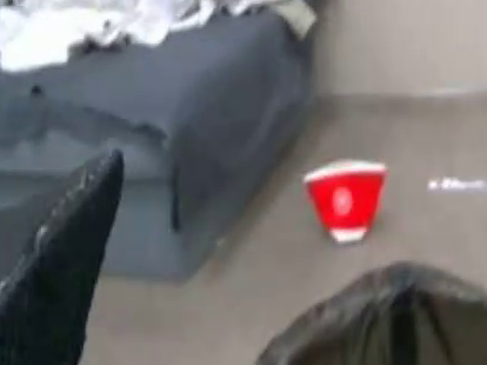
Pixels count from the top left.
[request] Determine whether the red-and-white paper bowl at <344, 187> is wider than 9.2 cm. Reply YES or NO.
[reply] YES
